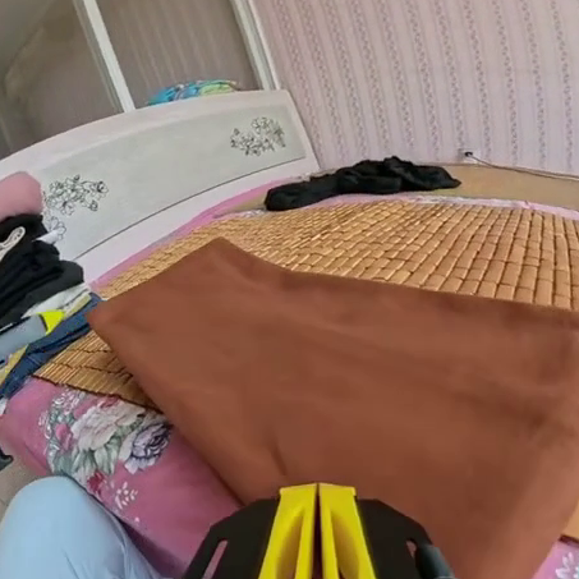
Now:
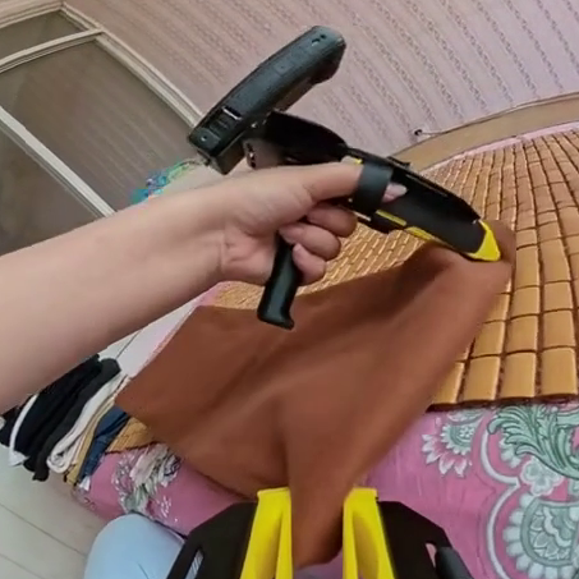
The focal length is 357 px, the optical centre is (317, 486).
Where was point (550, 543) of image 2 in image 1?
out of view
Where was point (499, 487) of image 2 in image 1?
out of view
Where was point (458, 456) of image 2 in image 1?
out of view
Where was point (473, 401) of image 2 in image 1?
out of view
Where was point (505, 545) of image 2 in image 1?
out of view
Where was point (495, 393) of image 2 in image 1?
out of view
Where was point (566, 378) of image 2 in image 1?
out of view
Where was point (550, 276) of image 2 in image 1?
out of view
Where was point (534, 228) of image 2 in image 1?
out of view
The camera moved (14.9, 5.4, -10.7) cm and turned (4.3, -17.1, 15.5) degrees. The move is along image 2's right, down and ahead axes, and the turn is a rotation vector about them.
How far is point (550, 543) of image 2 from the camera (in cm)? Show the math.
Same point in image 1: out of view, so can't triangulate
Depth by eye ≈ 17.9 cm
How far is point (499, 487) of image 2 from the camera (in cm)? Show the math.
Same point in image 1: out of view, so can't triangulate
Depth by eye ≈ 20.3 cm
